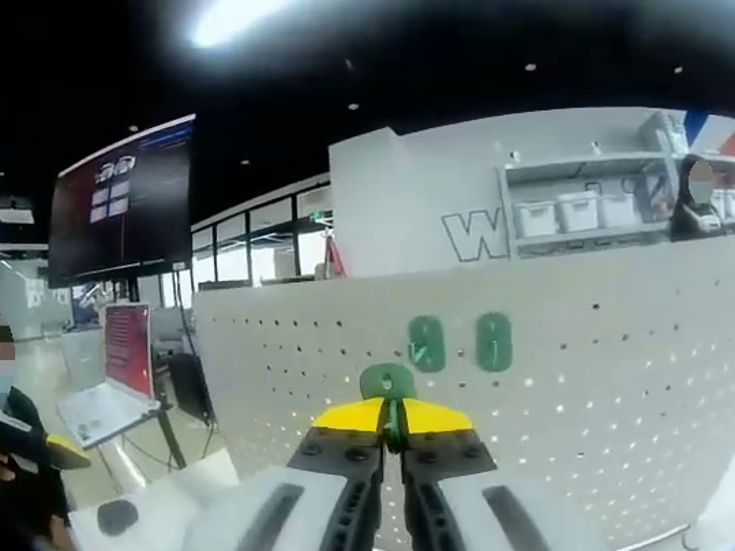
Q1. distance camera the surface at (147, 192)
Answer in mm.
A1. 484 millimetres

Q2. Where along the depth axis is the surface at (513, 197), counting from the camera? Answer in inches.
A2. 88.8 inches

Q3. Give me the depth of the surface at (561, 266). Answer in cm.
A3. 16.6 centimetres

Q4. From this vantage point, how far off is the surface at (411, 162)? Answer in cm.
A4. 276.9 centimetres

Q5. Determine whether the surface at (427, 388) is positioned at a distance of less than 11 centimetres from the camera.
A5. no

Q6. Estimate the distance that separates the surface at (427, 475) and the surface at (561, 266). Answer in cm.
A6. 16.6 centimetres

